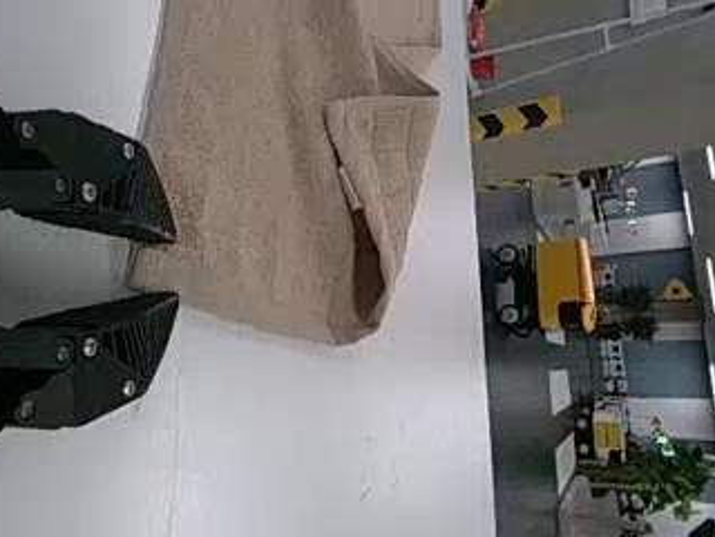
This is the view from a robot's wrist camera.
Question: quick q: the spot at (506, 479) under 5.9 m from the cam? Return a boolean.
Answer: true

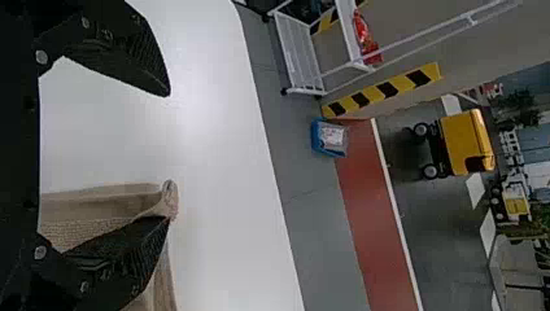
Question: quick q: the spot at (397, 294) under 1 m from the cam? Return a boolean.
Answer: false

